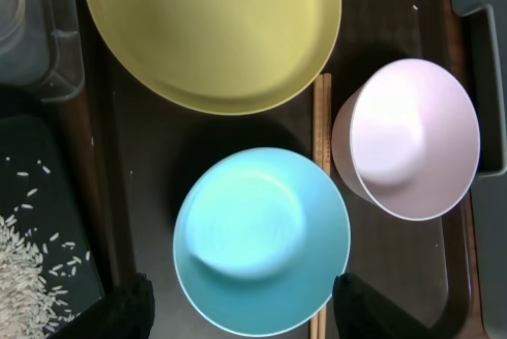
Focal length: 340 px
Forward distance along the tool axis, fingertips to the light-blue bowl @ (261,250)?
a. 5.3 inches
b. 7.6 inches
a
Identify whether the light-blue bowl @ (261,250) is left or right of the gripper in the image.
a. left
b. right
b
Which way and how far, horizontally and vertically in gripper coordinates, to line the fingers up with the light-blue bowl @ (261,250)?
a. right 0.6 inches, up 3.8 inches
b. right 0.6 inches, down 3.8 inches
b
